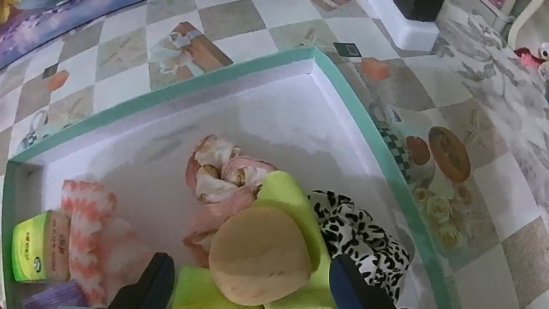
Cropping steadily from the left border, which object starts losing pixels first: the white power strip @ 413,34 or the round tan sponge @ 261,264?

The round tan sponge

Which side edge of the frame is the black-and-white spotted cloth @ 358,226 closest to: left or right?

Right

Sweeping a sheet leftward across the whole view, which ends up covered last: the white power strip @ 413,34 or the round tan sponge @ 261,264?

The round tan sponge

